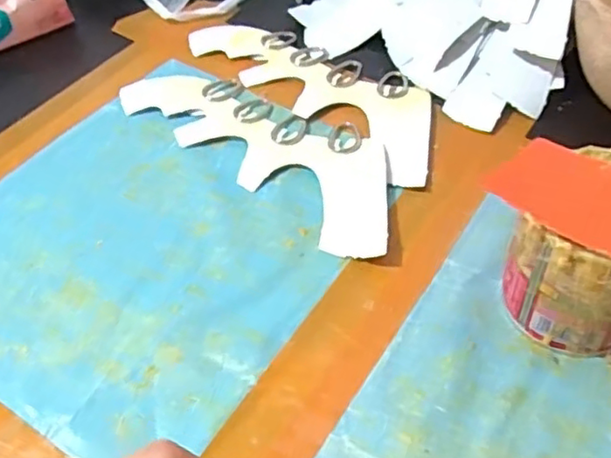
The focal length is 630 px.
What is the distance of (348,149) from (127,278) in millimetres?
152

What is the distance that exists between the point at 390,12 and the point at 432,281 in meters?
0.222

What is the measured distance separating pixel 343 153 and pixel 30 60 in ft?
0.920

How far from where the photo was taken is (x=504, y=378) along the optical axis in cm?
29.1

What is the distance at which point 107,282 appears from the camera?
343 millimetres

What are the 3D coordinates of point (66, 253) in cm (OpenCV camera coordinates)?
(-13.5, 1.4, 35.8)

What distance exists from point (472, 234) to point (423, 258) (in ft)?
0.104

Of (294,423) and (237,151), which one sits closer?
(294,423)

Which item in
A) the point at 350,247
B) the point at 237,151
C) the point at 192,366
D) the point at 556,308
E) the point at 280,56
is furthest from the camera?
the point at 280,56

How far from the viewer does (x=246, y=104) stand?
1.403 feet

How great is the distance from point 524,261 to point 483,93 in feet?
0.547

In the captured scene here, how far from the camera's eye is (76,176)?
39.8cm

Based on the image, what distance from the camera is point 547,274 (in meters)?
0.267

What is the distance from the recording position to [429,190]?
1.204 feet

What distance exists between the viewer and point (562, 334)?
0.284 metres

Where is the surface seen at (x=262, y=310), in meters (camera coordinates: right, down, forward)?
(-0.022, 0.042, 0.322)

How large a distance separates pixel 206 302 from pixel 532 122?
0.233 m

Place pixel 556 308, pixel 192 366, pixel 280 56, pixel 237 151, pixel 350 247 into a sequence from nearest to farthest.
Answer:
pixel 556 308, pixel 192 366, pixel 350 247, pixel 237 151, pixel 280 56

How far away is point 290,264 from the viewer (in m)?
0.343

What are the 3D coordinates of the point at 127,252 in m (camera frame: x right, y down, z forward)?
(-0.100, 0.013, 0.356)

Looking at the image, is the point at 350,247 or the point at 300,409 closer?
the point at 300,409

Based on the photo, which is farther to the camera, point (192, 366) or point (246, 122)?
point (246, 122)

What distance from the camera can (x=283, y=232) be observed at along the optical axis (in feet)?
1.174
